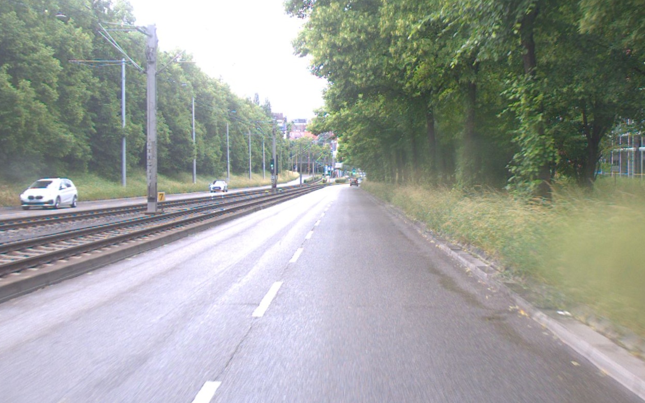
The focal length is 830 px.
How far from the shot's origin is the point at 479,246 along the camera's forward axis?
639 inches

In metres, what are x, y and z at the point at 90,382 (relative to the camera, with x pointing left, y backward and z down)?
(1.74, -6.38, 1.29)

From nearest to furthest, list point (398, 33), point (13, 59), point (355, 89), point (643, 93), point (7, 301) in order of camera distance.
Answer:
point (7, 301)
point (398, 33)
point (643, 93)
point (355, 89)
point (13, 59)

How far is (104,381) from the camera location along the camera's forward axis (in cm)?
640

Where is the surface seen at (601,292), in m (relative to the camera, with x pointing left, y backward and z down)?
(-2.68, -7.85, 0.84)

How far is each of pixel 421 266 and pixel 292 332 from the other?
272 inches

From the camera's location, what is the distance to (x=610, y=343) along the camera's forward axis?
7.20 meters

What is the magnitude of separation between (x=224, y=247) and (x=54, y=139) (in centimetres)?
3900

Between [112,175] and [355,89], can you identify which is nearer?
[355,89]

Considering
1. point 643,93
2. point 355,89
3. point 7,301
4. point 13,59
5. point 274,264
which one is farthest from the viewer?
point 13,59

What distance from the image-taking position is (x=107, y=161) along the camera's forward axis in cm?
7315

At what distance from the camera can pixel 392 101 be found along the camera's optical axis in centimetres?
3846

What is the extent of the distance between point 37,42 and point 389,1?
3572 centimetres

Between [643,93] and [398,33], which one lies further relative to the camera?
[643,93]

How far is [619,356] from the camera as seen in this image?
21.8 ft

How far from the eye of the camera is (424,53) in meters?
23.2

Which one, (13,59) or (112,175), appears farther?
(112,175)

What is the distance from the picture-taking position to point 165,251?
17305mm

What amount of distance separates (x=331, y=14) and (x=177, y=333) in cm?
1732

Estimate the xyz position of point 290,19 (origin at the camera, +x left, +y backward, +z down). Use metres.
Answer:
(1.01, -26.16, -5.47)

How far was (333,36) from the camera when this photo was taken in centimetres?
2420

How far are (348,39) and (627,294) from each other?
1730 centimetres

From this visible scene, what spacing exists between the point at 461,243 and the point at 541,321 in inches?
349
